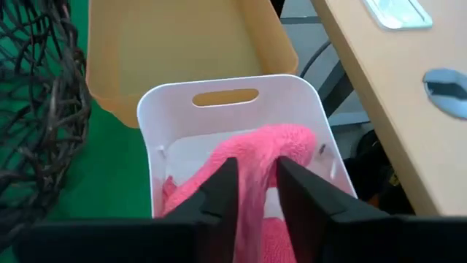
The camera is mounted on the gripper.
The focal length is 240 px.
**Question:** Does the end effector have to travel left to line up with the white tub @ column 175, row 109?
**Answer:** Yep

**Question:** In the gripper's frame, what is the left/right and up/down move toward the pink towel @ column 255, row 149? Measure in meters.
**Answer:** Right by 0.001 m and up by 0.006 m

**Question:** How far forward along the tool axis does the white tub @ column 175, row 109 sit relative to the gripper's fingertips? Measure in meters.
**Answer:** 0.100 m

